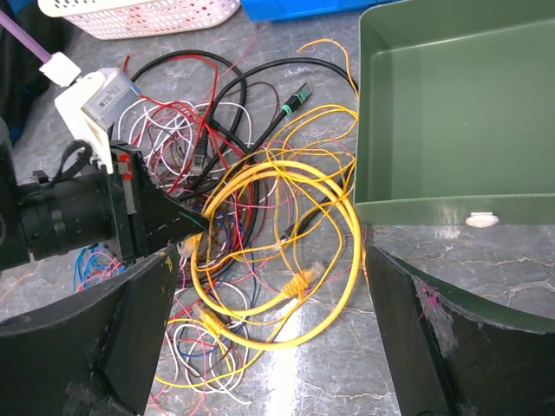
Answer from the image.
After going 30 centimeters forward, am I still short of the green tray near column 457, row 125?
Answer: No.
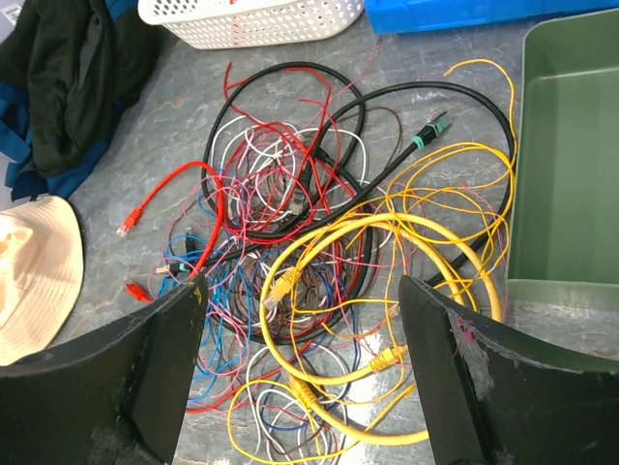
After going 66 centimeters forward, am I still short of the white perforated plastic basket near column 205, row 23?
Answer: No.
